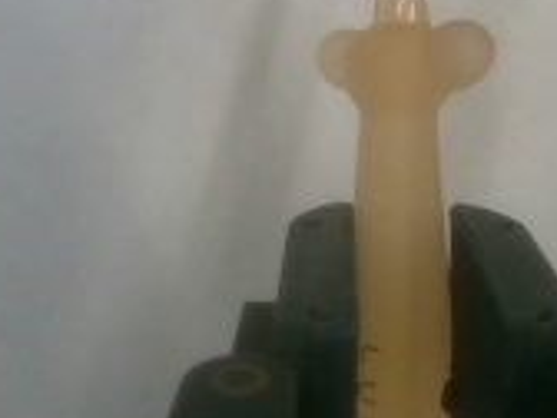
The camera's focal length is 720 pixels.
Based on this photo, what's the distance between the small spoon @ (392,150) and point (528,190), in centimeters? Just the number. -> 6.4
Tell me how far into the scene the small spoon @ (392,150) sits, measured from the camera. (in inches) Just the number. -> 3.7
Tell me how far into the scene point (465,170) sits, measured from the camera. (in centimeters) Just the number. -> 14.4
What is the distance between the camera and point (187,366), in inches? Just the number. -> 5.5
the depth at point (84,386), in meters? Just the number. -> 0.137
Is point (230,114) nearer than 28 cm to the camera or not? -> yep
